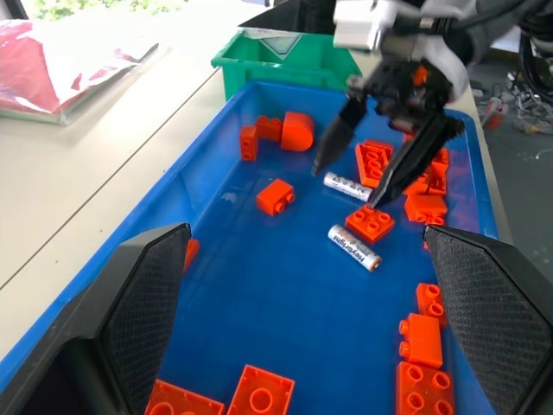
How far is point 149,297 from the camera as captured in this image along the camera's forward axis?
0.07m

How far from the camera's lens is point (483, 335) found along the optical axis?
0.242ft

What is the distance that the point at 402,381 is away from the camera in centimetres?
19.1

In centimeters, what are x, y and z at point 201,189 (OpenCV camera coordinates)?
(-6.3, -1.9, 28.6)

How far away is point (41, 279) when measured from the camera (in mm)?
254

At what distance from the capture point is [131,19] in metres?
0.69

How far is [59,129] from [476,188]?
451 millimetres

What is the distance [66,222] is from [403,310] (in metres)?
0.28

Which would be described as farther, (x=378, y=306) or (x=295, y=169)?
(x=295, y=169)

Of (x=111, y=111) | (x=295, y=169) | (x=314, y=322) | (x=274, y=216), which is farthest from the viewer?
(x=111, y=111)

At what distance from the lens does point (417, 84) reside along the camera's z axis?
9.29 inches

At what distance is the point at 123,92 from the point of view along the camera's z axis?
478 mm

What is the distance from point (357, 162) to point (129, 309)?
0.31 meters

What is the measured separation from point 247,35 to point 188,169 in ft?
0.89

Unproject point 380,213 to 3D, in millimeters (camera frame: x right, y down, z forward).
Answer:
(88, 1, 284)

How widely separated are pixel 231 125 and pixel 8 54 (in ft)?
1.34

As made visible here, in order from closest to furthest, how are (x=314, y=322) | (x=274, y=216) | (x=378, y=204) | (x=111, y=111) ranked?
(x=314, y=322) → (x=378, y=204) → (x=274, y=216) → (x=111, y=111)

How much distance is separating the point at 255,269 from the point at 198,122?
9.23 inches

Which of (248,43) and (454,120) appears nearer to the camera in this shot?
(454,120)

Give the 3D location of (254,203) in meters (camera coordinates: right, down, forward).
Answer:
(-0.019, -0.007, 0.305)

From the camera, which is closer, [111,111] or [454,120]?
[454,120]

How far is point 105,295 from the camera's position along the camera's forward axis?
0.203ft

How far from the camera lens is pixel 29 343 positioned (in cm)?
15.6
